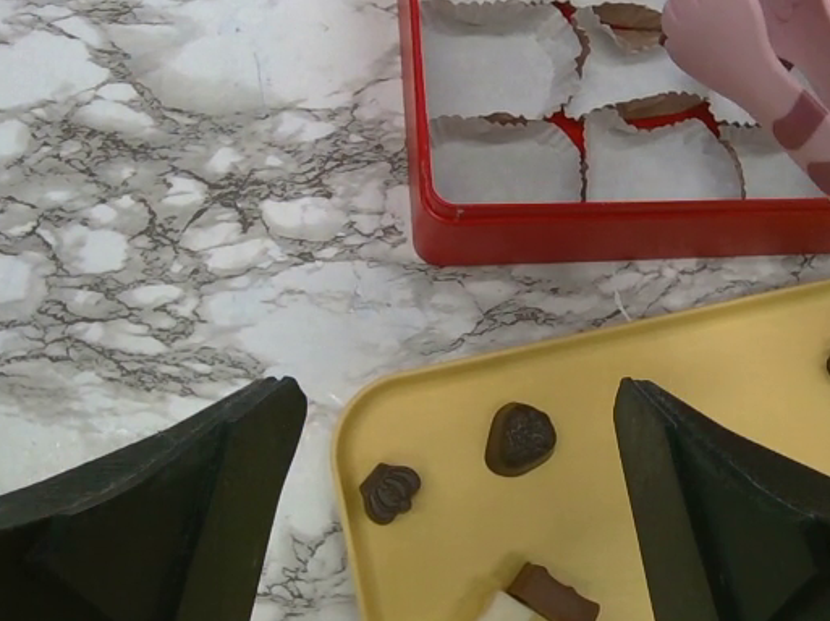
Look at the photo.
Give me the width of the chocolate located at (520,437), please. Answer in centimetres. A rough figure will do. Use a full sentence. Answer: From the image, the width of the chocolate located at (520,437) is estimated at 3 cm.
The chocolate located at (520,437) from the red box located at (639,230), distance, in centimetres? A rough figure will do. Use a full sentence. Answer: From the chocolate located at (520,437) to the red box located at (639,230) it is 11 cm.
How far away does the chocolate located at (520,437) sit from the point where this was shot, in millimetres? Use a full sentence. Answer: The range from the camera to the chocolate located at (520,437) is 274 mm.
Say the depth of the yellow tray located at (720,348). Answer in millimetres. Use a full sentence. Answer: Relative to the camera, the yellow tray located at (720,348) sits at a depth of 317 mm.
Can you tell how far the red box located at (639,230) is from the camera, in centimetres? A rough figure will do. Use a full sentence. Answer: The red box located at (639,230) sits 28 cm from the camera.
